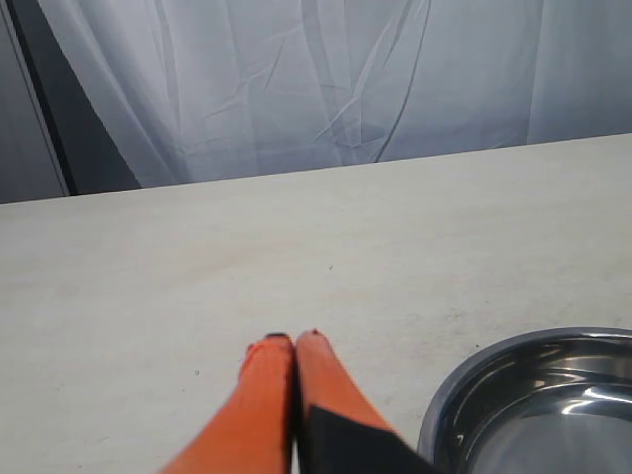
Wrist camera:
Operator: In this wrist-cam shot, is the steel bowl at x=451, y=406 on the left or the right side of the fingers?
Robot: Right, no doubt.
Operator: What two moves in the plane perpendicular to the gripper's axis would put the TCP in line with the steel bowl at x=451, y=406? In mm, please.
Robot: Shift 92 millimetres to the right and 128 millimetres down.
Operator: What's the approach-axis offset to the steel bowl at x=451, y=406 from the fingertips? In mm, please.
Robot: Around 149 millimetres to go.
